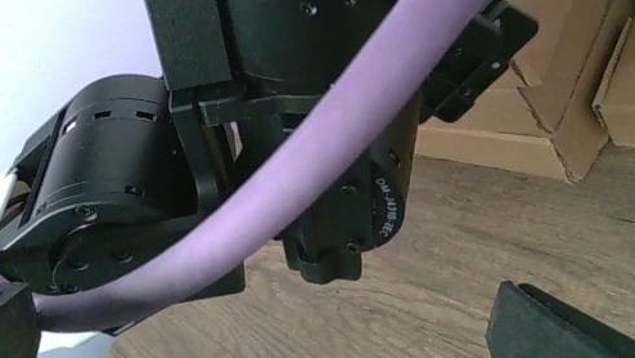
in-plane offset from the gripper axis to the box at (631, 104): Right by 0.276 m and down by 0.068 m.
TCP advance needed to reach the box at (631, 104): 0.277 m.
